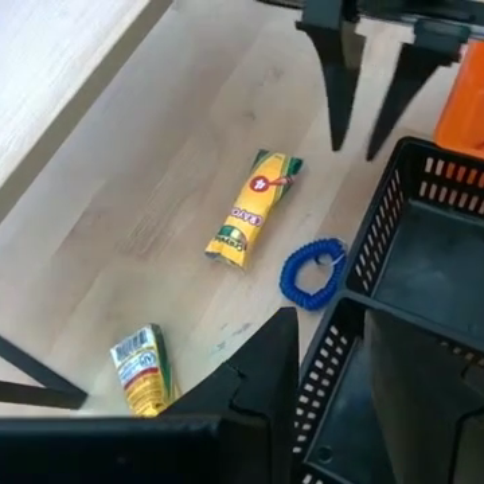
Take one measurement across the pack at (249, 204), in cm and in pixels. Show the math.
Physical span ≈ 2.7 cm
Edges: (237, 197), (268, 215)
Span in the image = √((268 - 237)² + (215 - 197)²) = 36 px
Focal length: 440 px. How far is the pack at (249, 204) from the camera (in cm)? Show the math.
Distance = focal length × physical span / span in the image = 440 × 2.7 / 36 = 33.0 cm
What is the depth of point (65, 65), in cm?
21.5
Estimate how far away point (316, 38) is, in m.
0.247
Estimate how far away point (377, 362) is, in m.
0.094
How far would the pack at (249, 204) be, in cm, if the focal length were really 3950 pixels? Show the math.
Distance = focal length × physical span / span in the image = 3950 × 2.7 / 36 = 296.2 cm
